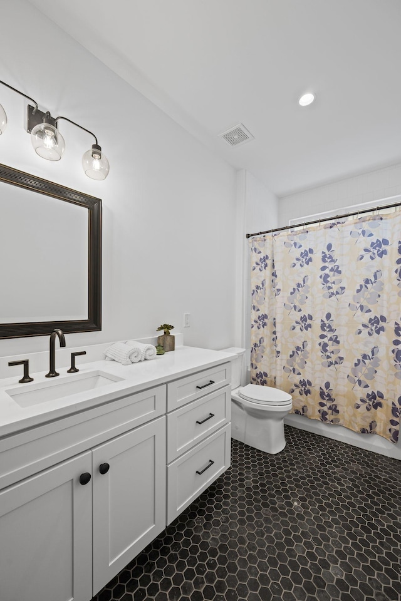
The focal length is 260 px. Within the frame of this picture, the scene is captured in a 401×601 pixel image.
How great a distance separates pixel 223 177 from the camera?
2.61 m

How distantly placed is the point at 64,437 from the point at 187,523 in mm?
993

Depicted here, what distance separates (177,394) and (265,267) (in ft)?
5.83

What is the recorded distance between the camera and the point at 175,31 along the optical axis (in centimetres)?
143

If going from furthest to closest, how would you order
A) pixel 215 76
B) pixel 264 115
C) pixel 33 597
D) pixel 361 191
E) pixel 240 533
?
pixel 361 191
pixel 264 115
pixel 215 76
pixel 240 533
pixel 33 597

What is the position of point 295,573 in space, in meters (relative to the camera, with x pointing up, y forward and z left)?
(-1.21, 1.16, -0.42)

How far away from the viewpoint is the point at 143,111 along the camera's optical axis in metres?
1.82

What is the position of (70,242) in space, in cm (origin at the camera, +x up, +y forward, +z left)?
(32, 143, 71)

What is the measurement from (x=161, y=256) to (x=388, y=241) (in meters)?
1.77

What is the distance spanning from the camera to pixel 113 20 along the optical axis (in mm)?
1372

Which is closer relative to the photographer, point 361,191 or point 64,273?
point 64,273

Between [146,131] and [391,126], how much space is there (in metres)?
1.95

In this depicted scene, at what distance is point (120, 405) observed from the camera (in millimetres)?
1034

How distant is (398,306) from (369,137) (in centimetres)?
146

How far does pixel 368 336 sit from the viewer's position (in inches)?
84.1

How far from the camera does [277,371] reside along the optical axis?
2.58 meters

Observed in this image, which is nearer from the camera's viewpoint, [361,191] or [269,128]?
[269,128]

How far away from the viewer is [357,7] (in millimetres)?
1305

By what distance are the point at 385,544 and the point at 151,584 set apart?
1.14 m

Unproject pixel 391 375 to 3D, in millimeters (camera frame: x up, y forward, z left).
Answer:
(-590, 2045, -1491)

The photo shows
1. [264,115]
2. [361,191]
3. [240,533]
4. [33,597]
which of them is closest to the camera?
[33,597]

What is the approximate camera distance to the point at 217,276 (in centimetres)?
253
